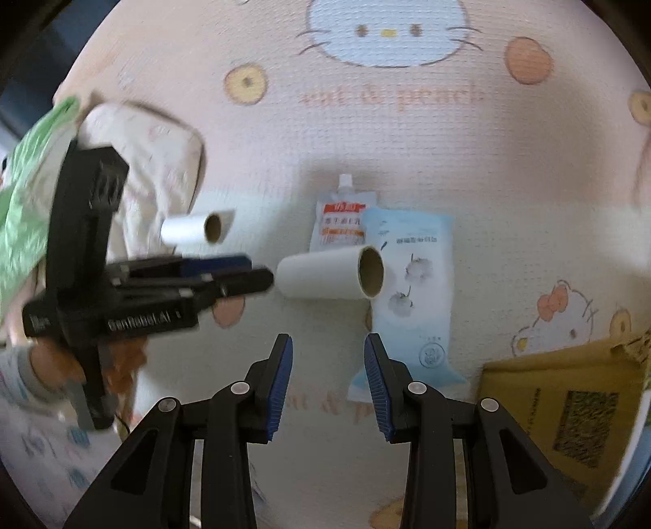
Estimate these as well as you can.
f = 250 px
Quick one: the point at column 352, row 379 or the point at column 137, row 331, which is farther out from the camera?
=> the point at column 352, row 379
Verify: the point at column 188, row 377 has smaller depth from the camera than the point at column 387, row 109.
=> nope
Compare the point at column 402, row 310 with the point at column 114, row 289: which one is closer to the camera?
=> the point at column 114, row 289
